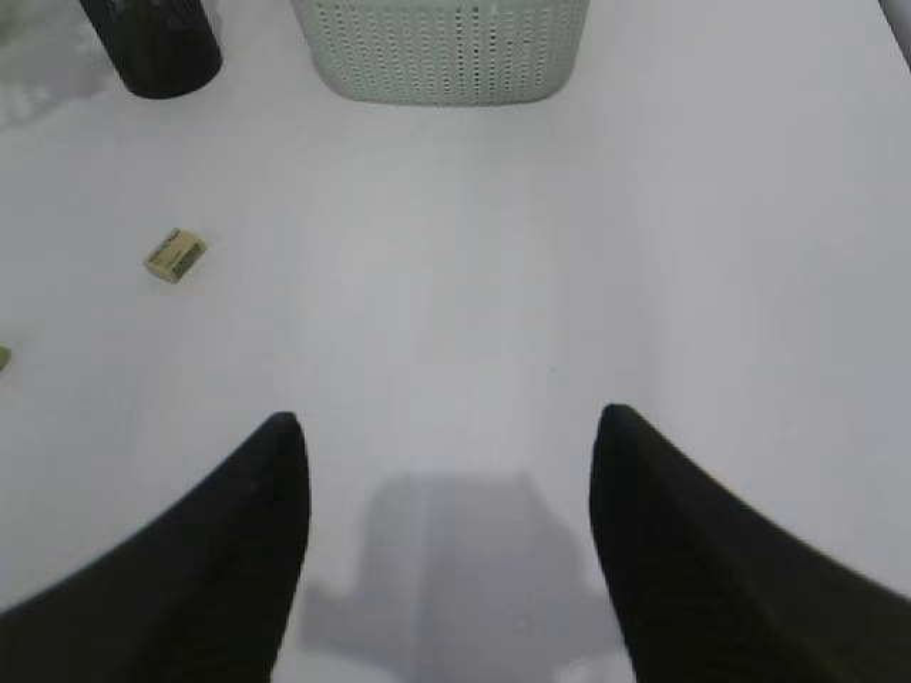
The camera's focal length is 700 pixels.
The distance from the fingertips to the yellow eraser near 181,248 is 351 millimeters.
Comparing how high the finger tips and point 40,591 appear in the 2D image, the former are higher.
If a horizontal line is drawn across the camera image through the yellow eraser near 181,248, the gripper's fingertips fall below it.
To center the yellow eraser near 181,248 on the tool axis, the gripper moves 158 millimeters left and 65 millimeters down.
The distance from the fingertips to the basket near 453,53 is 386 millimeters.
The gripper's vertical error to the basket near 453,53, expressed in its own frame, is 40 millimeters up.
